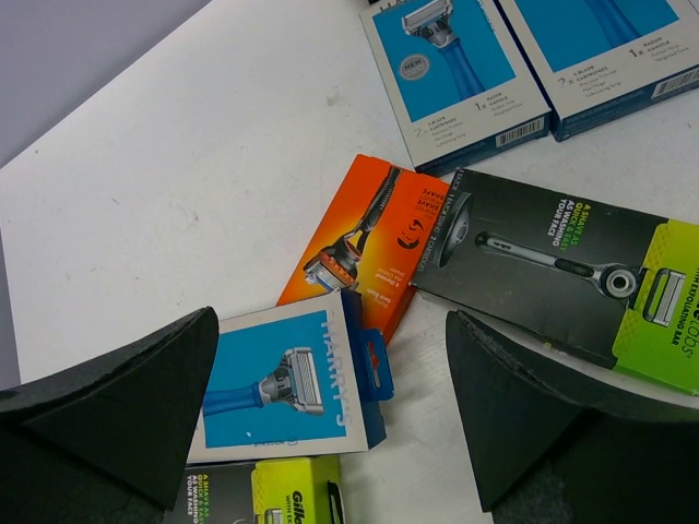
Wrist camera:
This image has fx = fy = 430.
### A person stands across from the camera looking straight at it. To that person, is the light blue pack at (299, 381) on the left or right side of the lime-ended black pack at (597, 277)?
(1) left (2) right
(2) right

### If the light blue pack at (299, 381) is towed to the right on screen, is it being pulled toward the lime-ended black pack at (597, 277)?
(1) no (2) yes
(2) yes

